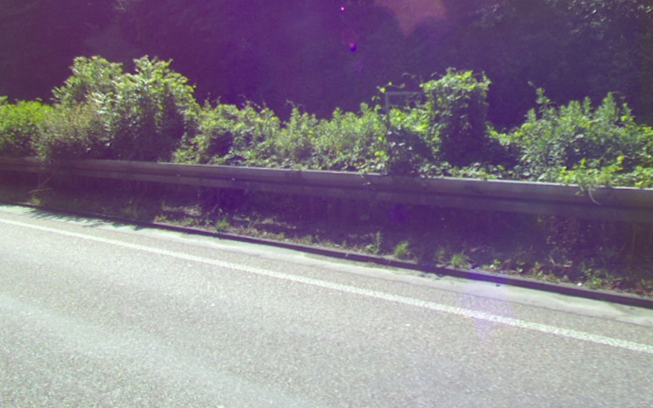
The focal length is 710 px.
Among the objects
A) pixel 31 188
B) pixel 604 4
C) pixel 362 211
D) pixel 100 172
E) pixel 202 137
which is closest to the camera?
pixel 362 211

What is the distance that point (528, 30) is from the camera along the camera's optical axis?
88.3ft

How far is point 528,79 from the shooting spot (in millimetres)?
24787

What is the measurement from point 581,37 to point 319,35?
12.0 m

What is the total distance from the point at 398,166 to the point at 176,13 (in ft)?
100

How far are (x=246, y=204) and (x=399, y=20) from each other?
20231 mm

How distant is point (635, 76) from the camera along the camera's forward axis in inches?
855

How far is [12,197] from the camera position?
14063 millimetres

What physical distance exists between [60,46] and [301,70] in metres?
24.8

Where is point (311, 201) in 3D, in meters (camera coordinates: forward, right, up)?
(9.55, -0.19, 0.04)

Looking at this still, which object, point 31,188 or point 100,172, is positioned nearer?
point 100,172

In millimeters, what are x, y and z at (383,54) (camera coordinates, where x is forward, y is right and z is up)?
(28918, 2375, 6015)

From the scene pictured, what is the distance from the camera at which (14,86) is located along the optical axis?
52.6 meters

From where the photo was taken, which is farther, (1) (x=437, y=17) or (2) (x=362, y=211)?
(1) (x=437, y=17)

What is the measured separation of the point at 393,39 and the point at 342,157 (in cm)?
2169

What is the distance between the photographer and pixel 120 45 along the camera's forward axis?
45.8 metres

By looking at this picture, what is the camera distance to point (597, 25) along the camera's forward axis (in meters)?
22.6

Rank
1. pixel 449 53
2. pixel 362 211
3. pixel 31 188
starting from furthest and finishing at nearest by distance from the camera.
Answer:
pixel 449 53
pixel 31 188
pixel 362 211

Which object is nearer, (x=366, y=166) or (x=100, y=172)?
(x=366, y=166)

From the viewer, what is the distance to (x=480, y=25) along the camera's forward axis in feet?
84.1

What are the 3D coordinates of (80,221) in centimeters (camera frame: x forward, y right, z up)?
(1116, -373, -24)

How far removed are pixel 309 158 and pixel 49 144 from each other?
23.1ft

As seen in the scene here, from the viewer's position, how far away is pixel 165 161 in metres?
11.7
